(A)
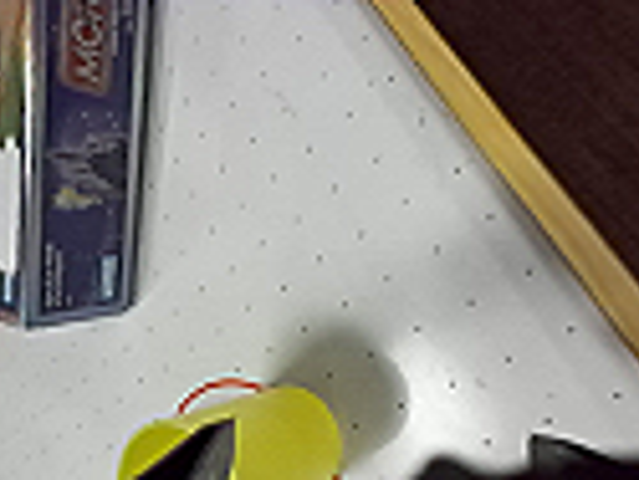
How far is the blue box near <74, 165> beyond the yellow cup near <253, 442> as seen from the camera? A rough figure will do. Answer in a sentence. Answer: I'd say 77 mm.
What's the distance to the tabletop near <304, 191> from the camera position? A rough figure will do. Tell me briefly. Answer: 233 mm or so.
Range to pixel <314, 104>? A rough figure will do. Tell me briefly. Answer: About 230 mm from the camera.
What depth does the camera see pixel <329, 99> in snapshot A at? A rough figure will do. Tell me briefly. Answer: 226 mm.
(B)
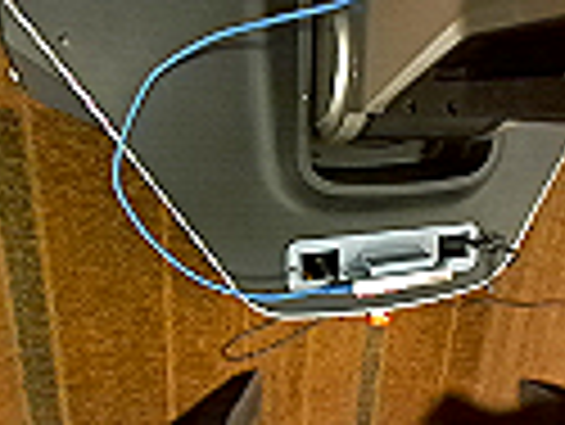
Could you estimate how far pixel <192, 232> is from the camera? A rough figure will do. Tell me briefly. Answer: Approximately 367 mm.
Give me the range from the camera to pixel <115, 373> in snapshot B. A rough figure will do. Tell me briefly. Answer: 765 mm from the camera.
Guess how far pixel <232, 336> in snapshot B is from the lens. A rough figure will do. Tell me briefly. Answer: About 803 mm.
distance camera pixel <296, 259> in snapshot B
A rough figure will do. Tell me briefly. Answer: Depth: 398 mm.
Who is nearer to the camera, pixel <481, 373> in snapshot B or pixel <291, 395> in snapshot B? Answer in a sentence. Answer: That would be pixel <291, 395> in snapshot B.
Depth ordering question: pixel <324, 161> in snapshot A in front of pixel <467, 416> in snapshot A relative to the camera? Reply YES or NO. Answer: NO
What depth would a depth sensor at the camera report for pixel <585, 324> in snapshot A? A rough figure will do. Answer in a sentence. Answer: It's 170 mm away.
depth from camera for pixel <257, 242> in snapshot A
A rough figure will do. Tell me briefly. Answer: About 248 mm.
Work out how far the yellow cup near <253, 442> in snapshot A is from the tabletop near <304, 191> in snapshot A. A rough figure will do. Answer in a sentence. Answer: They're about 118 mm apart.
